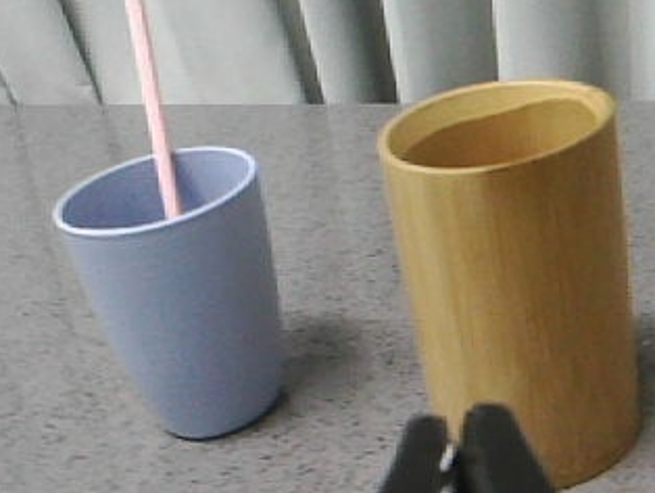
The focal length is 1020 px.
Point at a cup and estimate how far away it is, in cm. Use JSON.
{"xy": [182, 289], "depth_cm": 38.2}
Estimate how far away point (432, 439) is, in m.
0.104
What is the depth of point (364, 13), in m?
0.783
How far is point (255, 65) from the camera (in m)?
0.802
